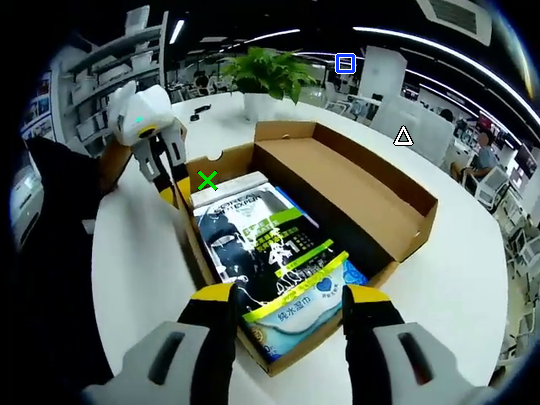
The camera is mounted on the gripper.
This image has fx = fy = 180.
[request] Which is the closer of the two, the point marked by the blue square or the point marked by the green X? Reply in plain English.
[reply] The point marked by the green X is the nearer one.
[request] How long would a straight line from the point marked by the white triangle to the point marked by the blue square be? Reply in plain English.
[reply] Around 5022 millimeters, point to point.
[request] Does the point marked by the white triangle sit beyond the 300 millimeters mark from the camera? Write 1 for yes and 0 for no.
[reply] 1
